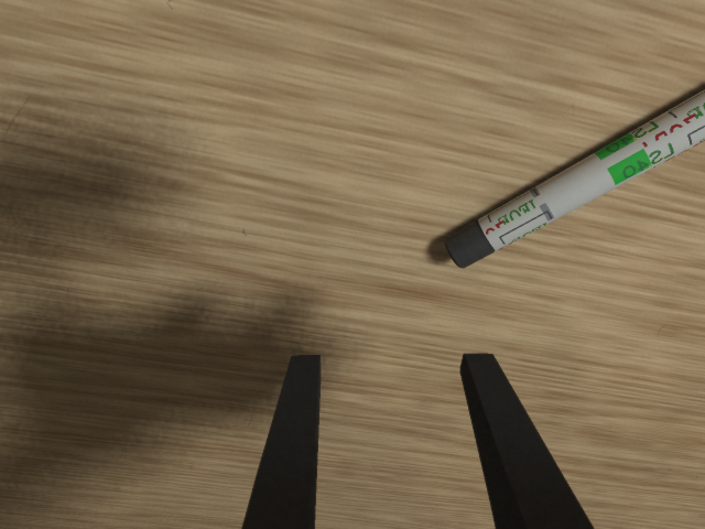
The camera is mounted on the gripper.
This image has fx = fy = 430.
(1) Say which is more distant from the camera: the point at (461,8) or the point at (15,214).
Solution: the point at (15,214)
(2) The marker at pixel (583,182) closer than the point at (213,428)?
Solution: yes
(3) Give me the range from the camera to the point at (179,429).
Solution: around 9.8 in
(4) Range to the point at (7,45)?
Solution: around 4.7 in
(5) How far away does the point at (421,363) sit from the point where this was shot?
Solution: around 8.1 in
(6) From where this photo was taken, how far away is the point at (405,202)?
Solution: around 5.9 in
